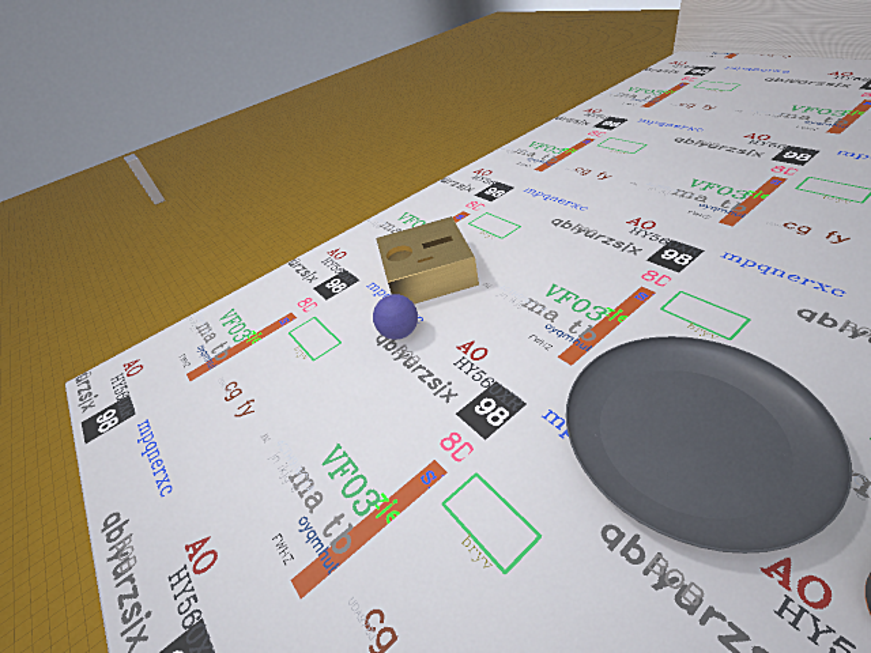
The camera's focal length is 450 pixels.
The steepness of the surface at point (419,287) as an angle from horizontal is 90 deg.
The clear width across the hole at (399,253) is 2.7 centimeters.
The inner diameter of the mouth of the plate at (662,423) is 14.9 centimeters.
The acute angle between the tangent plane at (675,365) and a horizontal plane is 15 deg.
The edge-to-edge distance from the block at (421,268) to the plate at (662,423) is 14.6 centimeters.
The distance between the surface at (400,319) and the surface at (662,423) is 20.8 centimeters.
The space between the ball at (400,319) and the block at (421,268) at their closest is 1.5 centimeters.
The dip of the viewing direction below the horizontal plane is 42 deg.
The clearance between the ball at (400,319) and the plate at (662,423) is 14.2 centimeters.
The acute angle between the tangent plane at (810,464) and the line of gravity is 72 deg.
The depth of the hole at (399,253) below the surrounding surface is 0.6 centimeters.
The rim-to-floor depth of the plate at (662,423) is 1.3 centimeters.
